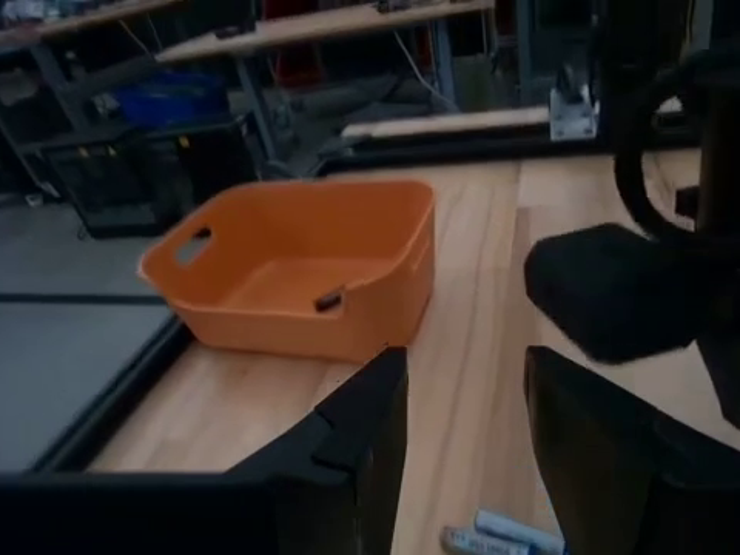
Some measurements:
1. fingers to the orange bin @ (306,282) how far
Tell me briefly.
About 35.0 cm.
2. Please estimate the fingertips' distance from the silvery blue-tipped battery @ (500,526). Tell me briefly.
Looks like 15.8 cm.
